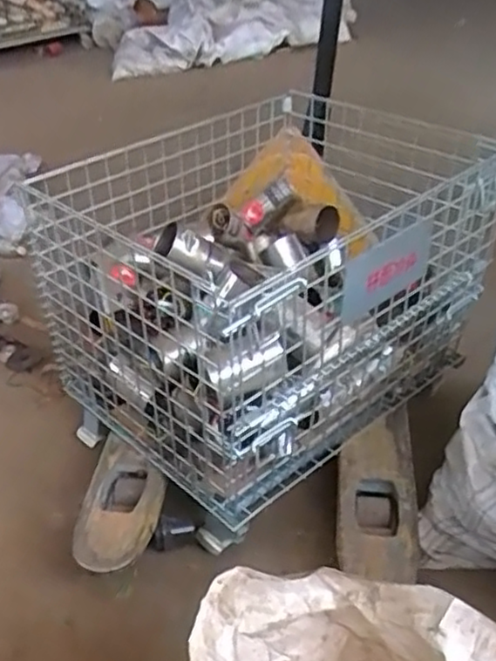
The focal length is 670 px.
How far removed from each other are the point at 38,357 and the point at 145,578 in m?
0.861

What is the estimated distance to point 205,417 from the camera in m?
1.149

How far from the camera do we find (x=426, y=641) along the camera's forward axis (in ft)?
1.857

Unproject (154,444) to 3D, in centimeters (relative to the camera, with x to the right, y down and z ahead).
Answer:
(-19.2, 23.4, 134.2)

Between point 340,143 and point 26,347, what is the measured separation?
3.278 feet

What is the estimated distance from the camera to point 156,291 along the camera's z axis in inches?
44.97

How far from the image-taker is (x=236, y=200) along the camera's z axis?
1853 mm

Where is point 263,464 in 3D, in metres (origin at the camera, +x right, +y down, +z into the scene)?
(0.030, 0.254, 1.244)

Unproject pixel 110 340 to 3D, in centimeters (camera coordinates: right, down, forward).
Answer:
(-27.0, 2.2, 130.3)

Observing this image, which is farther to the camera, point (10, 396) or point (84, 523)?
point (10, 396)

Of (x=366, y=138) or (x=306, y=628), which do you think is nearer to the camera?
(x=306, y=628)

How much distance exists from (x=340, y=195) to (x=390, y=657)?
128.5 cm

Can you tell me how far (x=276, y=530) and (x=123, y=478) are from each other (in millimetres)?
358

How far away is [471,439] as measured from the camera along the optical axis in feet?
4.126

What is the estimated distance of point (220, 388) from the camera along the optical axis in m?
1.077

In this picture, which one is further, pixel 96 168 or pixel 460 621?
pixel 96 168

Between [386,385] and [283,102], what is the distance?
2.402ft

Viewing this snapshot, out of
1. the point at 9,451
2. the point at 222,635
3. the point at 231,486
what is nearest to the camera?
the point at 222,635

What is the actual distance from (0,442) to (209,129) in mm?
889

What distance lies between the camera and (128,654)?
1.122 m

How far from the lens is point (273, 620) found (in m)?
0.653

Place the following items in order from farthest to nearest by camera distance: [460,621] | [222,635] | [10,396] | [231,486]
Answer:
1. [10,396]
2. [231,486]
3. [222,635]
4. [460,621]

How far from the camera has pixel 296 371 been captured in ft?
3.830
